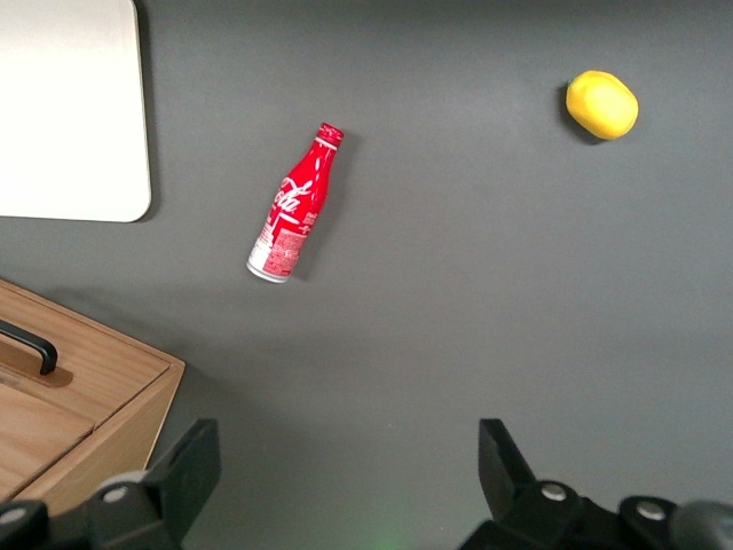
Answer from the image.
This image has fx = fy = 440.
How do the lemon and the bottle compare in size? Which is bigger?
the bottle

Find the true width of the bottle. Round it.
5 cm

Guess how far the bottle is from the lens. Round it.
49 cm

